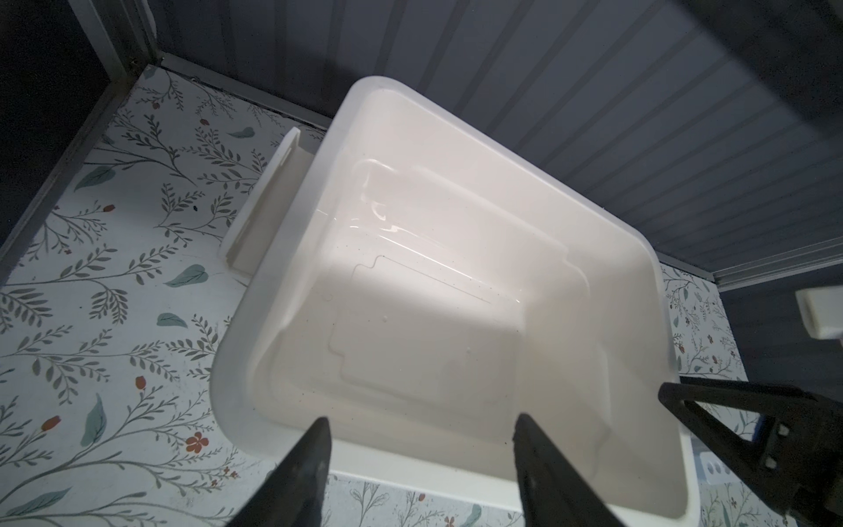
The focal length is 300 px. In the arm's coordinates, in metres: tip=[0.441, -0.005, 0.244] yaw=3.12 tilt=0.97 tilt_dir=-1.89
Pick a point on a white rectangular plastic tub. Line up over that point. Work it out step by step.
White rectangular plastic tub: pixel (452, 299)
Spot straight below the gripper: (325, 420)
Error right in the picture ≈ 0.140 m
Error up in the picture ≈ 0.129 m
Picture right, in the arm's axes = (cos(yaw), sin(yaw)) = (cos(3.12), sin(3.12)) = (-1.000, 0.022)
Picture up, in the arm's axes = (-sin(yaw), cos(yaw)) = (-0.022, -1.000)
Move = error right × picture right + error up × picture up = 0.140 × (-1.000, 0.022) + 0.129 × (-0.022, -1.000) = (-0.143, -0.126) m
Goal = tip + move = (0.441, -0.005) + (-0.143, -0.126) = (0.298, -0.131) m
Length of the move = √((-0.143)² + (-0.126)²) = 0.191 m
Already lined up (within 0.02 m)? 0.191 ≥ 0.02, so no
